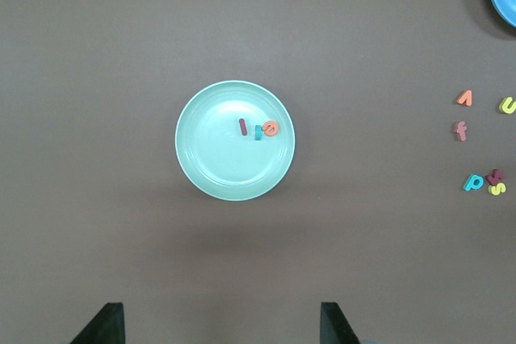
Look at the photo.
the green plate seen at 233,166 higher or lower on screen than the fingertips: Higher.
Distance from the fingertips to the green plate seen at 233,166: 41.9 cm.
